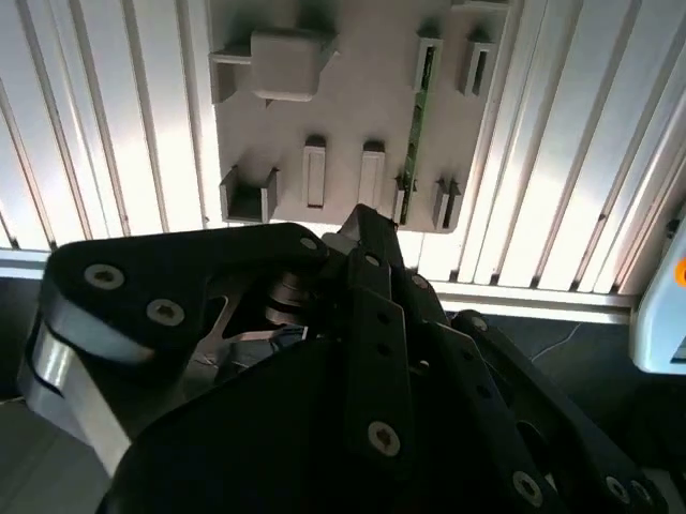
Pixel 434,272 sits 42 centimeters from the camera.
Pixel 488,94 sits 32 centimeters from the camera.
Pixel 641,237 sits 39 centimeters from the camera.
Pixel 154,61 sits 32 centimeters from the camera.
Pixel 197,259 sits 9 centimeters from the camera.
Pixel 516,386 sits 11 centimeters from the camera.
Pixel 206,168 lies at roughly 37 centimeters from the camera.
